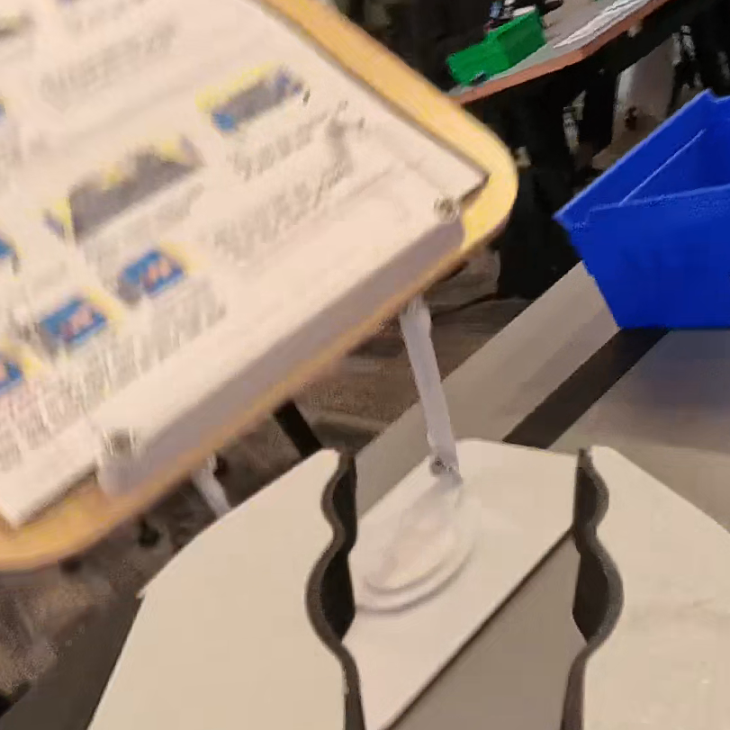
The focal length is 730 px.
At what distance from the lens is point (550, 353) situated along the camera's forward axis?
0.596 m

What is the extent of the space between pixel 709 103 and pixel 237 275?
0.466 m

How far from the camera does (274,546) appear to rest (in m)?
0.100

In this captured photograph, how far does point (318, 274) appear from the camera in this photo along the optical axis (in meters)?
0.369

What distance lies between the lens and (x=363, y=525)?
0.502 m

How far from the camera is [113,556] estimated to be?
8.665ft

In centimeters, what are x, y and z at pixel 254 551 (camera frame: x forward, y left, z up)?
(9.9, 1.5, -2.6)

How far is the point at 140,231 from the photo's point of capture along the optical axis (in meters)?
0.383

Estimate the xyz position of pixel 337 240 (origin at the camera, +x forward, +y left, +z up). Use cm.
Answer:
(38.3, 1.1, 5.7)

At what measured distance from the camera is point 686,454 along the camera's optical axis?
1.302 feet

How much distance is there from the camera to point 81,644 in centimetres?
8.4

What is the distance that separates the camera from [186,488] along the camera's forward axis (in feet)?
9.255

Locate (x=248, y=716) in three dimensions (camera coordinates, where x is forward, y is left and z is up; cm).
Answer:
(7.2, 1.2, -3.6)
